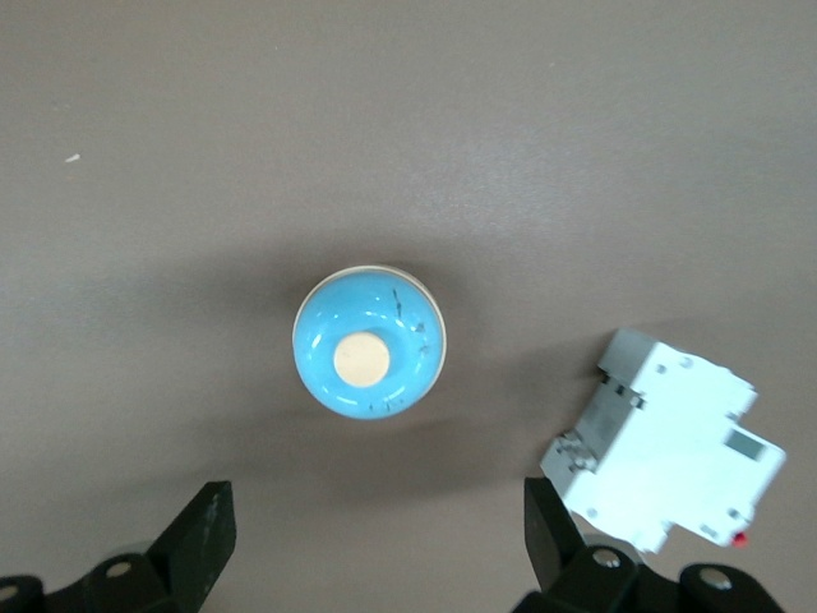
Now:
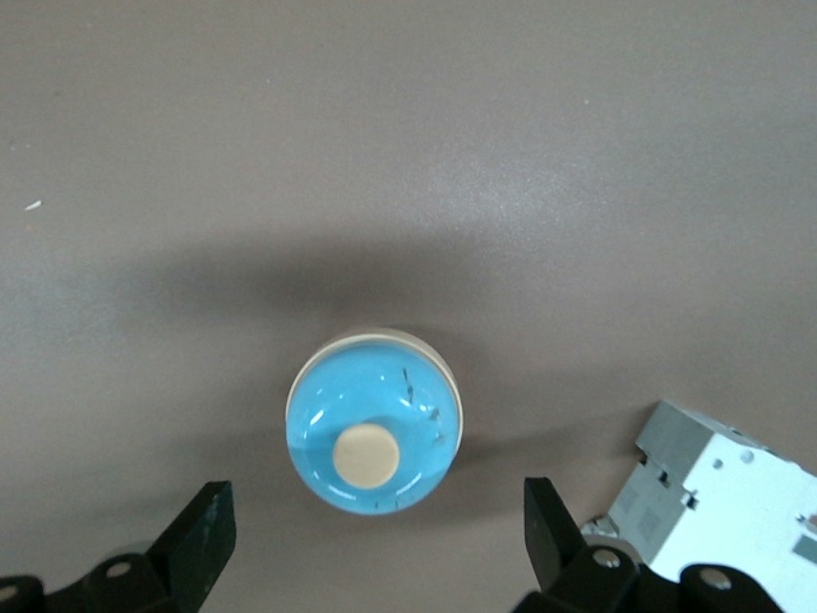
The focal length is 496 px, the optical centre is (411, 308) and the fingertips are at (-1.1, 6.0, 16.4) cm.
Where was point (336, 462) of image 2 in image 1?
[336, 365]
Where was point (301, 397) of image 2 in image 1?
[304, 323]
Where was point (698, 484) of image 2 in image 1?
[645, 387]
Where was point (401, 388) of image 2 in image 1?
[391, 305]
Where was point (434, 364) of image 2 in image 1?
[420, 290]
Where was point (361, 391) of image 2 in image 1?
[356, 309]
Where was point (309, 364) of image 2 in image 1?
[310, 295]
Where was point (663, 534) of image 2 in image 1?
[615, 431]
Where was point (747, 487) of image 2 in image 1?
[685, 388]
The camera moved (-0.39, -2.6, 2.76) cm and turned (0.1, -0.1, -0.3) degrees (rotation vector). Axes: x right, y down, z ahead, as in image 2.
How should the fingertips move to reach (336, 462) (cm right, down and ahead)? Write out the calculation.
Match in image 1: (336, 365)
Lens distortion: small
Without the rotation = (336, 365) rotated by (-0.1, 0.1, 0.3) degrees = (337, 365)
Disparity in y = 365 - 462 = -97 px
Pixels from centre = 365 - 308 = 57 px
Depth = (focal length × move down - pixels from centre × move ahead) / disparity = (496 × (-2.6) - 57 × 2.76) / (-97) = (-1289.6 - 157.32) / (-97) = -1446.92 / (-97) = 14.9 cm
Right of the camera = (x - centre x) × depth / focal length = (336 - 411) × 14.9 / 496 = -2.3 cm
Down from the camera = (y - centre y) × depth / focal length = (462 - 308) × 14.9 / 496 = 4.6 cm
From the fingertips = (right, down, depth) - fingertips = (-2.3, 4.6, 14.9) - (-1.1, 6.0, 16.4) = (-1.2, -1.4, -1.5) cm
Would the fingertips close on that exact spot? maybe
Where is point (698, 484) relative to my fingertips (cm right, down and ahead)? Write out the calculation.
Match in image 1: (645, 387)
Lens distortion: small
Without the rotation = (645, 387) rotated by (-0.1, 0.1, 0.3) degrees = (646, 389)
Disparity in y = 389 - 484 = -95 px
Pixels from centre = 389 - 308 = 81 px
Depth = (focal length × move down - pixels from centre × move ahead) / disparity = (496 × (-2.6) - 81 × 2.76) / (-95) = (-1289.6 - 223.56) / (-95) = -1513.16 / (-95) = 15.9 cm
Right of the camera = (x - centre x) × depth / focal length = (698 - 411) × 15.9 / 496 = 9.2 cm
Down from the camera = (y - centre y) × depth / focal length = (484 - 308) × 15.9 / 496 = 5.6 cm
From the fingertips = (right, down, depth) - fingertips = (9.2, 5.6, 15.9) - (-1.1, 6.0, 16.4) = (10.3, -0.4, -0.5) cm
Would the fingertips close on that exact spot? no
